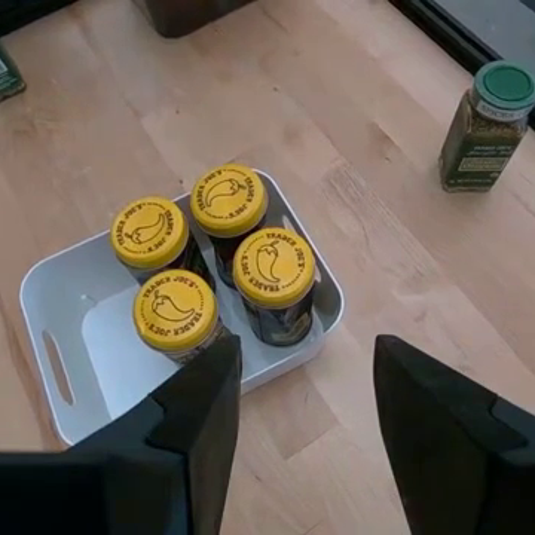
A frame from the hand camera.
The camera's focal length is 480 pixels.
the lid at (231, 198) grip opening	2 inches
closer one (the lid at (231, 198), the white tray at (78, 287))	the lid
the green-lidded spice jar at (491, 119) depth estimate	13 inches
